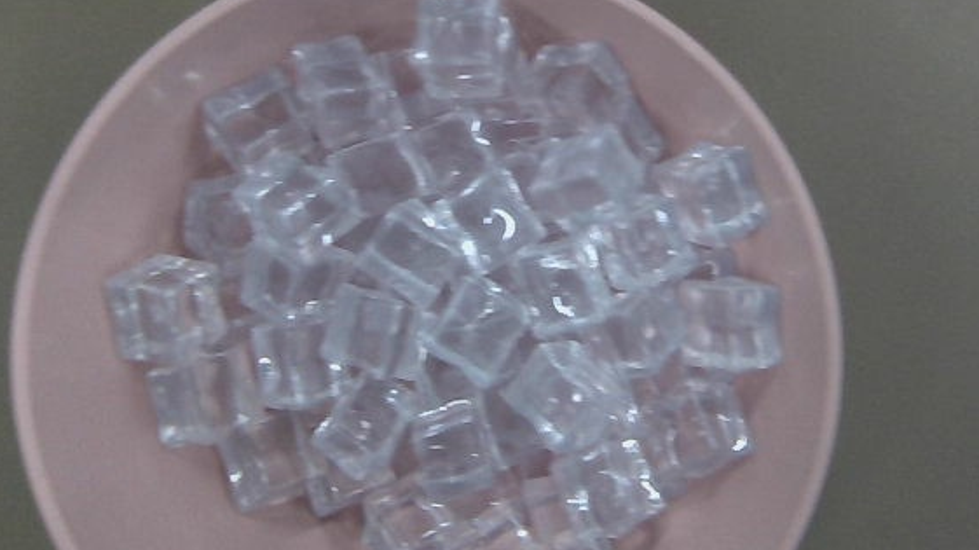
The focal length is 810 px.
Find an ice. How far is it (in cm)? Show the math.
Location: (166, 311)
Edges: (157, 255), (174, 360)
Size in the image = sqrt((174 - 157)**2 + (360 - 255)**2) = 106 px
True size ~ 2.9 cm
Distance from the camera = focal length * true size / size in the image = 810 * 2.9 / 106 = 22.2 cm
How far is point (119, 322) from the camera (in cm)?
21.8
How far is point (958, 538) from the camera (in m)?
0.316
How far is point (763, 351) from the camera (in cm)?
23.1
